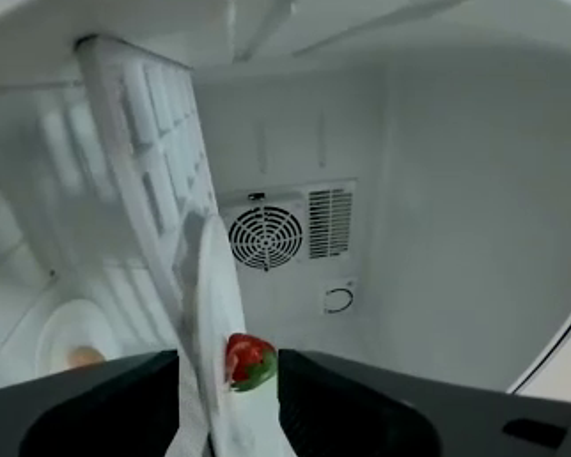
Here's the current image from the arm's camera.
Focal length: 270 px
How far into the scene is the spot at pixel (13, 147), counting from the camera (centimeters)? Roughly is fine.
17 cm
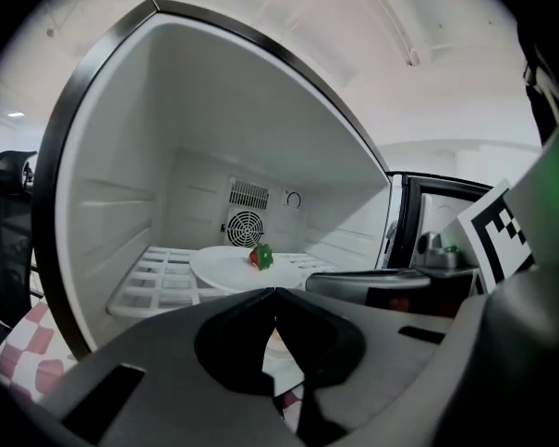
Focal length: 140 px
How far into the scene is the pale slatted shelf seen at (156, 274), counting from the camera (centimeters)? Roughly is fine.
11 cm
